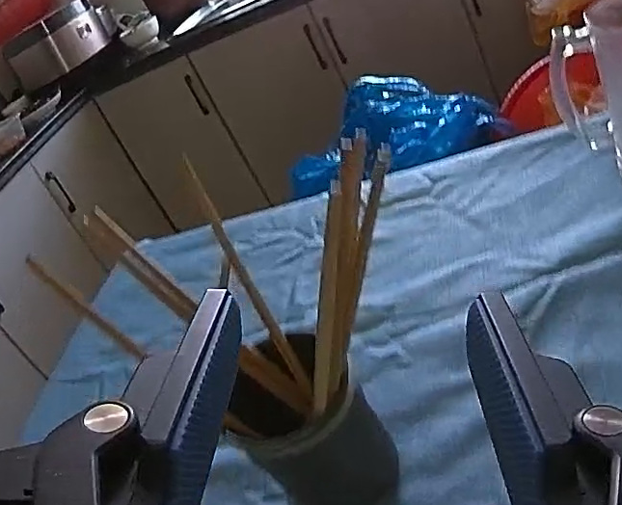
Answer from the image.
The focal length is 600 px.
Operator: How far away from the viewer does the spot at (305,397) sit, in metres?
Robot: Approximately 0.347 m.
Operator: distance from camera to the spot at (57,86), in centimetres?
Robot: About 162.5 cm from the camera.
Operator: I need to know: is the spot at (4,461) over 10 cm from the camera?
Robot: No.
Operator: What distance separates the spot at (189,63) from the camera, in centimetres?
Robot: Approximately 153.3 cm.
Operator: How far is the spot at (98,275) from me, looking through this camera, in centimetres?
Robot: The spot at (98,275) sits about 154.4 cm away.
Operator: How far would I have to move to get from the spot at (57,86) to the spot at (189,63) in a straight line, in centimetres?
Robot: About 44.9 cm, straight-line.
